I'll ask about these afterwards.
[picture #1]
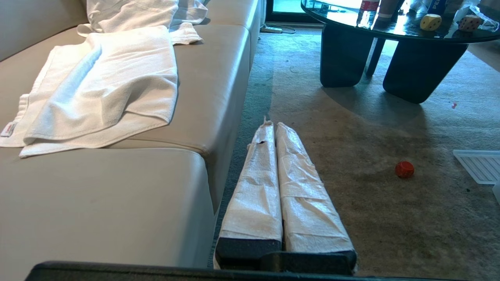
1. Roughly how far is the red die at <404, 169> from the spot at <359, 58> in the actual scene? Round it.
Around 0.7 meters.
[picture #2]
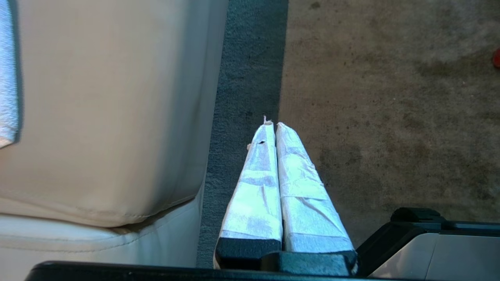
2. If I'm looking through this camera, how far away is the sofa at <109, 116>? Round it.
It's roughly 0.2 meters from the lens.
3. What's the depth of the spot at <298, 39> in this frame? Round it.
About 0.6 meters.
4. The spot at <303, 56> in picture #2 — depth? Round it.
That's 0.6 meters.
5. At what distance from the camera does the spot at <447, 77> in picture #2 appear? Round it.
It's 0.6 meters away.
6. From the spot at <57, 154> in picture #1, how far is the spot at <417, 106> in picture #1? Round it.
Estimated: 1.6 meters.
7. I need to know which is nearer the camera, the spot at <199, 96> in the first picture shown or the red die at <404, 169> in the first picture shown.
The spot at <199, 96> in the first picture shown, it seems.
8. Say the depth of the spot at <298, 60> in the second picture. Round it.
Roughly 0.6 meters.
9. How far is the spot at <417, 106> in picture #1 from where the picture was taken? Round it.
The depth is 1.4 meters.
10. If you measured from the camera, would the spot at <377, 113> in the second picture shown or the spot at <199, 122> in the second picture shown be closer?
The spot at <199, 122> in the second picture shown is closest.
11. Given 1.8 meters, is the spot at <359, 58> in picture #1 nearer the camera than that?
yes
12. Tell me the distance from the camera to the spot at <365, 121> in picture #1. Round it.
That's 1.3 meters.
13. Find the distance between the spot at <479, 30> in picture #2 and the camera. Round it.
It's roughly 0.6 meters from the lens.
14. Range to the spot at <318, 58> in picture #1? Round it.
The camera is 1.8 meters from the spot at <318, 58> in picture #1.
